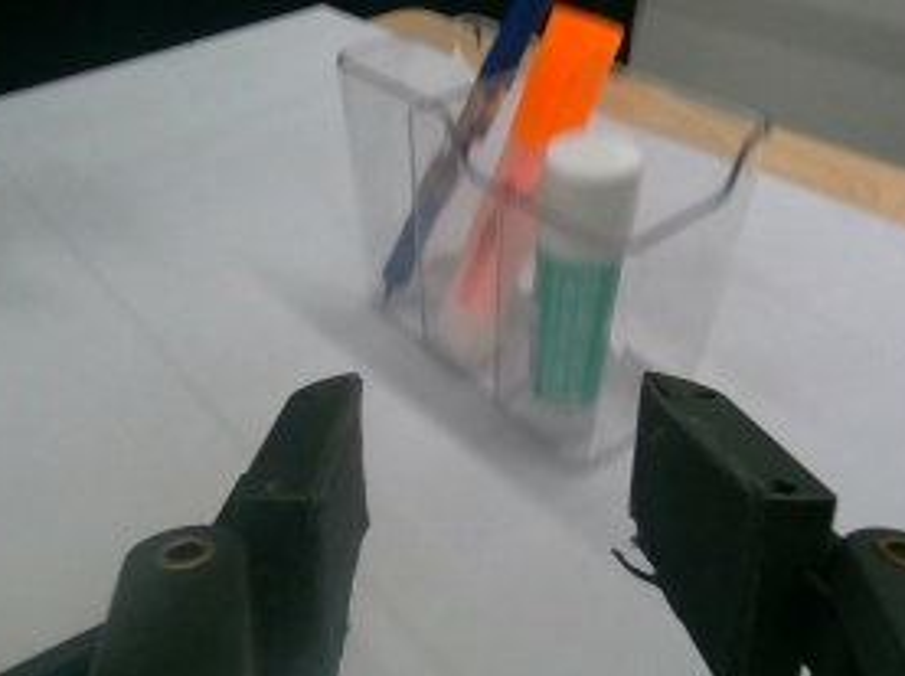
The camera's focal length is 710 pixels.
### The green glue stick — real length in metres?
About 0.083 metres

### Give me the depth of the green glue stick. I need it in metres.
About 0.210 metres

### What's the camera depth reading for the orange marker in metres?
About 0.224 metres

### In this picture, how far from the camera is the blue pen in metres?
About 0.229 metres

